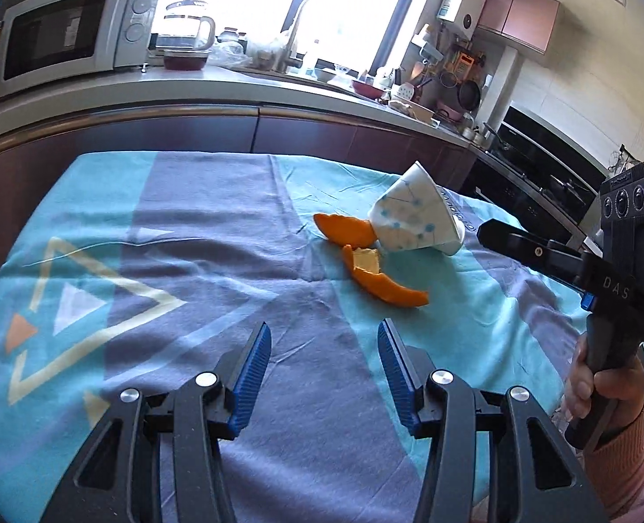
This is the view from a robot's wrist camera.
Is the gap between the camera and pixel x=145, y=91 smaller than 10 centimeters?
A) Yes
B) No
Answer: B)
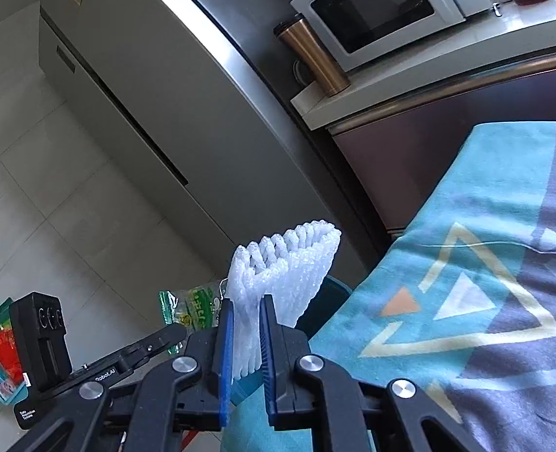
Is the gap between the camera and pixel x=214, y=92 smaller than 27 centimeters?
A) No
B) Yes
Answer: A)
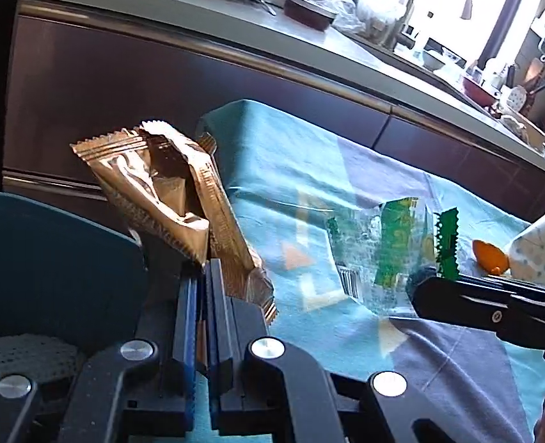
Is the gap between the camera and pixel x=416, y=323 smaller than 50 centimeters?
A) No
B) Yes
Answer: B)
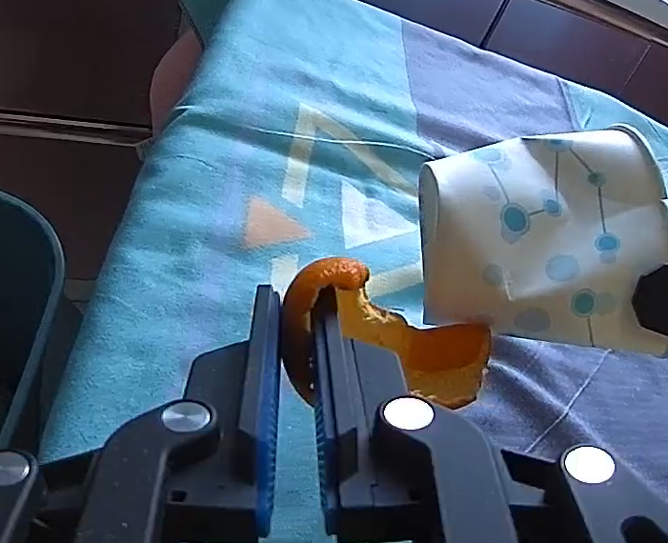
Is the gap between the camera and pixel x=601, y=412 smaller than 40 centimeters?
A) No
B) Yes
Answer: B)
